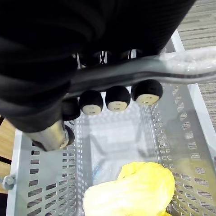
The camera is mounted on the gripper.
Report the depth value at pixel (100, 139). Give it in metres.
0.358 m
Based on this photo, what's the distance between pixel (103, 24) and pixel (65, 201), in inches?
12.2 in
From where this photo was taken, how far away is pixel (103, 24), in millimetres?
56 mm
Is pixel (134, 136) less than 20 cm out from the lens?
nope
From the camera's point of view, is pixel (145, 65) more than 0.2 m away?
nope
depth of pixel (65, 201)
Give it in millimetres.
257 mm
